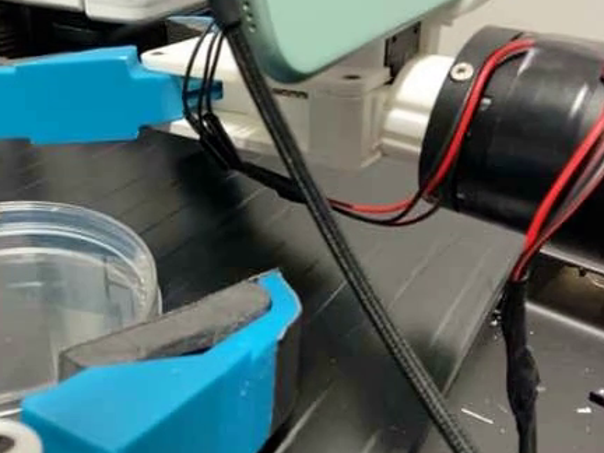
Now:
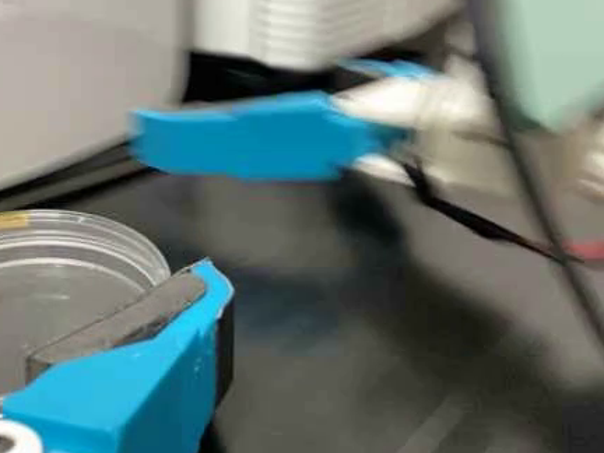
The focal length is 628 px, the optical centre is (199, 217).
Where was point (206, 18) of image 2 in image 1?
out of view
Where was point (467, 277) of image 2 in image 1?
[279, 240]
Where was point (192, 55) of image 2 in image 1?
[11, 7]
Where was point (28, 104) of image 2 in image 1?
out of view
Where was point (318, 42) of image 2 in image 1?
out of view
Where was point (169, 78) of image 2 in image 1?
out of view
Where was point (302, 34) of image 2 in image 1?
out of view
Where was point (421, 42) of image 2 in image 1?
out of view
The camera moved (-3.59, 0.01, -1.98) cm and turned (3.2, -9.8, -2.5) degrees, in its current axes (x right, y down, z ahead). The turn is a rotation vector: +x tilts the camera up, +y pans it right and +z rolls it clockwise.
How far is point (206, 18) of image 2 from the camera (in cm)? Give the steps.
Match in image 1: out of view, so can't triangulate
Depth ≈ 39.4 cm
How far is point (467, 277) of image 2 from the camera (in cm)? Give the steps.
Match in image 1: (279, 240)
Lens distortion: small
With the camera's turn undone = (279, 240) rotated by (-3.2, 9.8, 2.5) degrees = (390, 283)
Disparity in x = 390 - 467 = -77 px
Pixels from centre = 390 - 199 = 191 px
Depth = (focal length × move right - pixels from centre × move ahead) / disparity = (628 × (-3.59) - 191 × (-1.98)) / (-77) = (-2254.52 - (-378.18)) / (-77) = -1876.34 / (-77) = 24.4 cm
